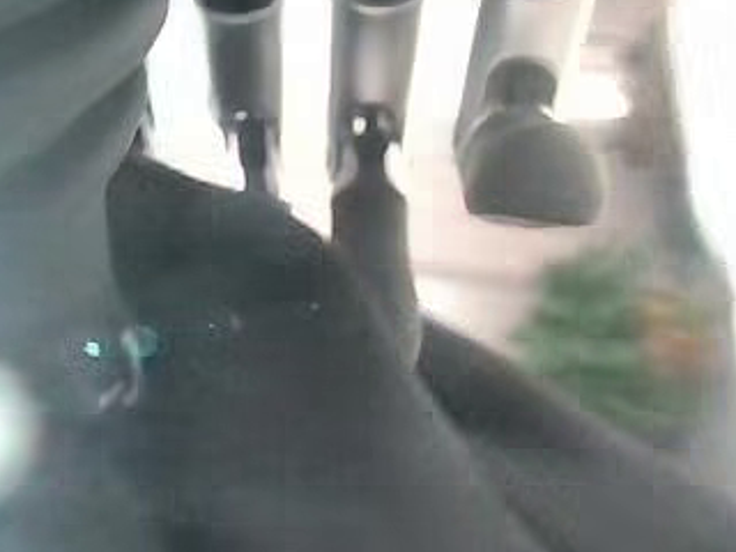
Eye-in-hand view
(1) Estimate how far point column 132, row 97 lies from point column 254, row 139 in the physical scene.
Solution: 7.2 centimeters
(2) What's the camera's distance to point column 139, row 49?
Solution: 6.8 centimeters
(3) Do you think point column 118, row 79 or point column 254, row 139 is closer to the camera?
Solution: point column 118, row 79
